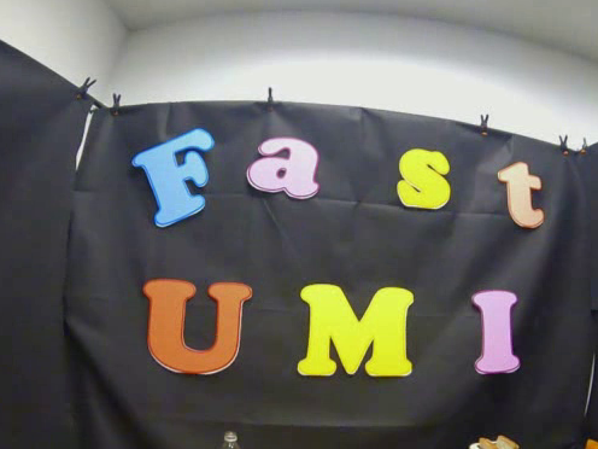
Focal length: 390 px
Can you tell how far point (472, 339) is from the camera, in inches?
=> Point (472, 339) lies at roughly 39.3 in from the camera.
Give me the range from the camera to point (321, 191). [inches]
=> The distance from the camera to point (321, 191) is 44.9 in.
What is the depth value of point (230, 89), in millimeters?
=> Looking through the camera, point (230, 89) is about 1346 mm away.
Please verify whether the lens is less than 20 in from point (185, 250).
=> No.
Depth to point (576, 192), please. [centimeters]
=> Point (576, 192) has a depth from the camera of 108.5 cm.
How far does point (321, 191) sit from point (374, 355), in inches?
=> A string stretched from point (374, 355) to point (321, 191) would measure 22.0 in.
